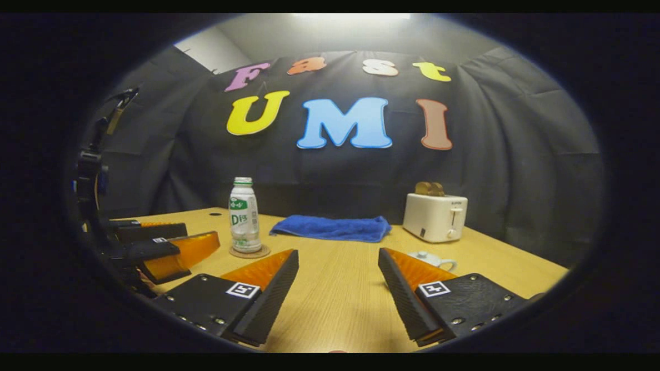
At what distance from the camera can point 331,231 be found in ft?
1.63

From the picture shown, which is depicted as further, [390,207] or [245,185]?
[390,207]

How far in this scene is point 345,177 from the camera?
0.66 meters

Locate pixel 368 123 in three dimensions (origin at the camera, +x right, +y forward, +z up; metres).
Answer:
(0.159, 0.647, 0.299)

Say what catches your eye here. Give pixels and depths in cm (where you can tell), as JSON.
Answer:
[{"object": "white toaster", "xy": [435, 216], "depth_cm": 40.4}, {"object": "bottle", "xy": [245, 215], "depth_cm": 28.5}, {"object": "wooden table", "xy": [338, 316], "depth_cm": 14.0}, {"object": "small white teapot", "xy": [432, 259]}, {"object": "folded blue towel", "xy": [332, 227], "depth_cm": 50.6}]

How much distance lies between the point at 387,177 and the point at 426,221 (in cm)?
26.7

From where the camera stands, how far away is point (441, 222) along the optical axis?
39.6 cm

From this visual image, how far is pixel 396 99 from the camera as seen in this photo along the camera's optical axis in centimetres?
62.8

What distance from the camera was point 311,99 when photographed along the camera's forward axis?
0.69m

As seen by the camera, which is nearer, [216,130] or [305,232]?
[305,232]

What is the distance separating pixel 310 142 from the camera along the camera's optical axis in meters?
0.69

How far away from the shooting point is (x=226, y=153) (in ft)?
2.46

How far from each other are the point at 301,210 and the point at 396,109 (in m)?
0.66

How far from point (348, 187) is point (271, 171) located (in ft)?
1.13

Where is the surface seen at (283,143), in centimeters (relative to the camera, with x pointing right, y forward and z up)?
(-20.4, 70.8, 21.7)

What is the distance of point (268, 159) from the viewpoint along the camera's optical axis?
719mm

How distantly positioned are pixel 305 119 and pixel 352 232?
0.56 metres

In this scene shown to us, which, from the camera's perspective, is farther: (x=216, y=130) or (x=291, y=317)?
(x=216, y=130)
